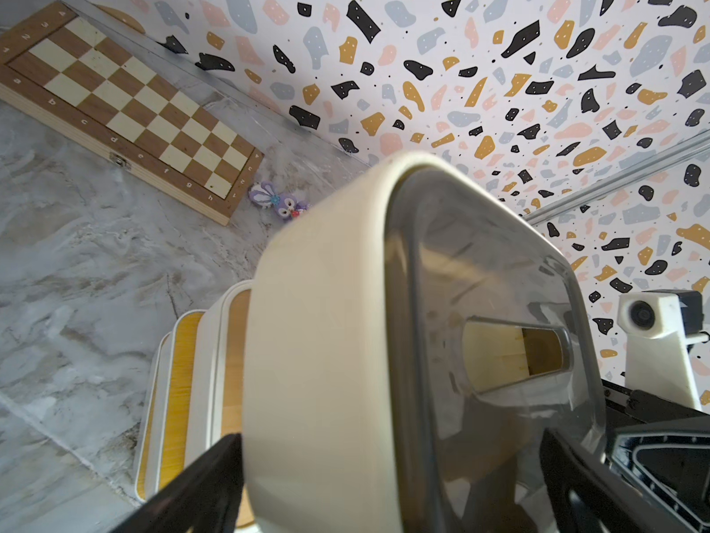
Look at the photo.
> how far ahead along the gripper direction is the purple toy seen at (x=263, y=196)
0.384 m along the approach axis.
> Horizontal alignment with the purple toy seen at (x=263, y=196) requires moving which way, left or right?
Looks like left.
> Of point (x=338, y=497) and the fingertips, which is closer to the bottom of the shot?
Point (x=338, y=497) is nearer the bottom of the shot than the fingertips.
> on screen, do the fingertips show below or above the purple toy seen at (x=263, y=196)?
The fingertips appear below the purple toy seen at (x=263, y=196) in the picture.
